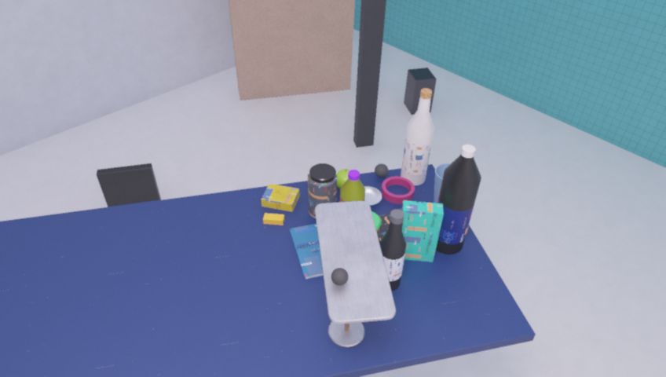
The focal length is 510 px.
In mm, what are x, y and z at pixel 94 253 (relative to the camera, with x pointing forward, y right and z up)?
(1320, -612, -166)

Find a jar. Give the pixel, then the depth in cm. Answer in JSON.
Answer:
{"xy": [321, 186], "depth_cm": 134.4}

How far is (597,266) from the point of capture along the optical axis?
8.230 feet

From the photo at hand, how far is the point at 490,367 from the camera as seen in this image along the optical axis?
2.09 meters

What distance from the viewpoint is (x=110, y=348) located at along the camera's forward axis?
3.658 ft

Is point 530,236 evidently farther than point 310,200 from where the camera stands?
Yes

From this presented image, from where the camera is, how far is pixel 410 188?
4.984 feet

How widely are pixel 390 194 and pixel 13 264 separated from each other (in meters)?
1.00

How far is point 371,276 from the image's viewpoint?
948mm

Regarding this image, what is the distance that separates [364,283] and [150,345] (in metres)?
0.52

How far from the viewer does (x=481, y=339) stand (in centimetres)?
115.0

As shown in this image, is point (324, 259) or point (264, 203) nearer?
point (324, 259)

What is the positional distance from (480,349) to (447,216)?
0.32 meters

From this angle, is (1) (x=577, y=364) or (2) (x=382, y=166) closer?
(2) (x=382, y=166)

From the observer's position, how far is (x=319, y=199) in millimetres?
1375

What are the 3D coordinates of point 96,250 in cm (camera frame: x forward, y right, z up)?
(132.8, -61.0, -15.9)

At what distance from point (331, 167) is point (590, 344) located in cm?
153.7

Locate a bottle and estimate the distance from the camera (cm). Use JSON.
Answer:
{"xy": [418, 141], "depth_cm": 144.5}

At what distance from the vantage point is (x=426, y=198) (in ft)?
4.94
